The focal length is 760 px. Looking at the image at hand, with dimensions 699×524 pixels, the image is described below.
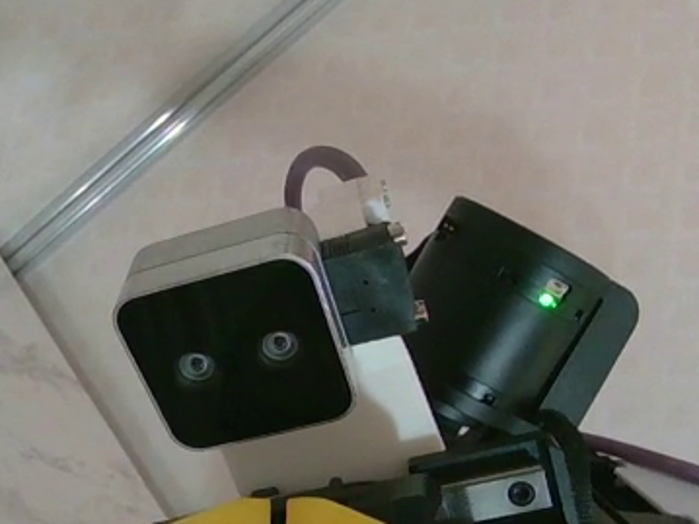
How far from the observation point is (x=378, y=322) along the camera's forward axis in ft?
0.53

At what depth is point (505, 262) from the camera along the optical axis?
24.0 centimetres

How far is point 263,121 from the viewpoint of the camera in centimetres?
92.3

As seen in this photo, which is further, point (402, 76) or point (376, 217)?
point (402, 76)

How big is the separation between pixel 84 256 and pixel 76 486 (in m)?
0.37

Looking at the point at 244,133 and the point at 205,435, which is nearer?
the point at 205,435

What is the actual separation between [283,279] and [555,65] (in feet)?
2.63

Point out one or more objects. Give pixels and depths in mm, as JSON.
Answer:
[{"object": "green indicator light", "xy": [546, 300], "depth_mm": 239}]

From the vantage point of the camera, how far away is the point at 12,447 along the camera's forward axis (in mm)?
568

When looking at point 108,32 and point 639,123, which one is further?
point 639,123

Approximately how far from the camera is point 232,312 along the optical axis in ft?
0.48

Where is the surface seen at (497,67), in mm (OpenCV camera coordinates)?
(164, -217, 890)

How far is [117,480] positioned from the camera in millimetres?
702

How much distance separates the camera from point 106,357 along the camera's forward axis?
2.856ft

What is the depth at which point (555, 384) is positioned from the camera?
0.25 meters

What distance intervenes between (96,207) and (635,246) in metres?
0.62

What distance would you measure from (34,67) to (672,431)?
716 millimetres

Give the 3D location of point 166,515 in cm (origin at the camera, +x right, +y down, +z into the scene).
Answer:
(-19.4, 26.9, 78.2)
